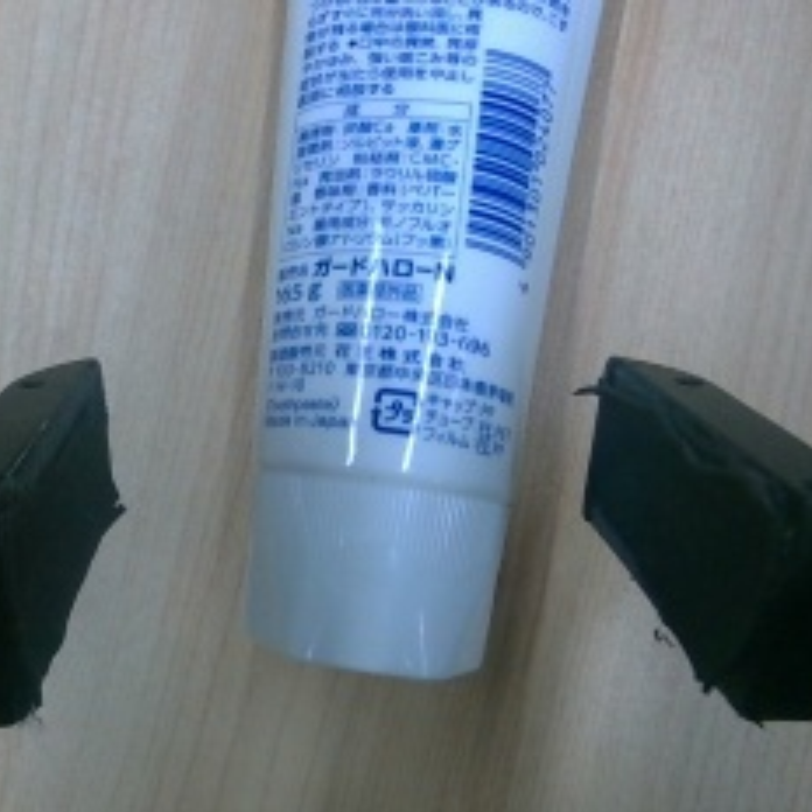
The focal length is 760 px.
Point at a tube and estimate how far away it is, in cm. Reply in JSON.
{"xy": [397, 351], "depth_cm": 10.2}
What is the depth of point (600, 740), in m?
0.134
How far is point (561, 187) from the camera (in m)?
0.119
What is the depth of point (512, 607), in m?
0.136
